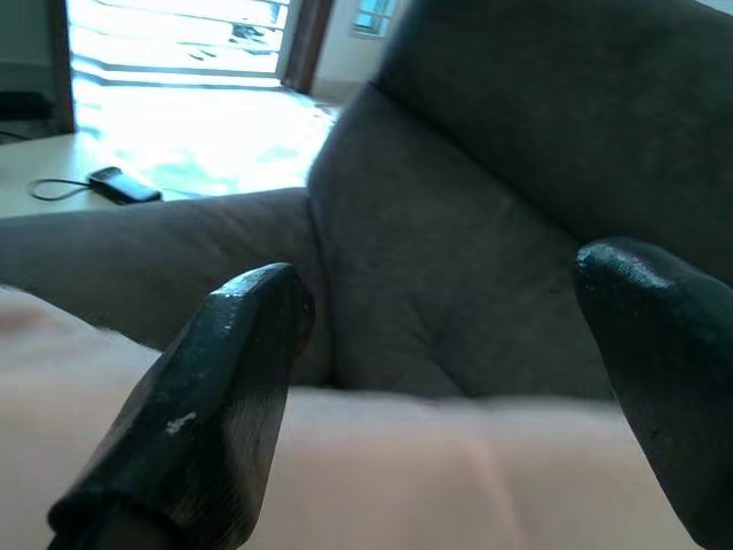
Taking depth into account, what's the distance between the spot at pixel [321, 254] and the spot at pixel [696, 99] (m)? 0.412m.
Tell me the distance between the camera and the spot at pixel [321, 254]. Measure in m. 0.590m.
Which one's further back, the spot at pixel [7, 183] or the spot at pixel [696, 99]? The spot at pixel [7, 183].
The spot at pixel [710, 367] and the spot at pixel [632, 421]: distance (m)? 0.027m.
